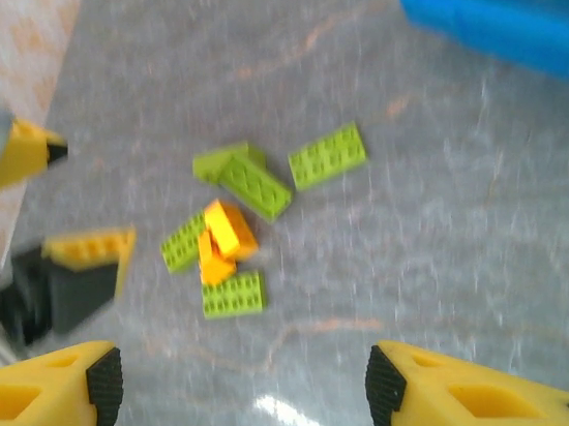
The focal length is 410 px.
Should the hand be moved left or right to match up with the green lego seen at <209, 163>? Tell me briefly.
Left, that's it.
Fingertips to the stray green brick seen at <252, 184>, what's the distance (meters)? Tell me briefly.
It measures 0.265 m.
Distance from the jaw tips to the green lego seen at <209, 163> along the approach axis (meters)? Tell me briefly.
Something like 0.288 m.
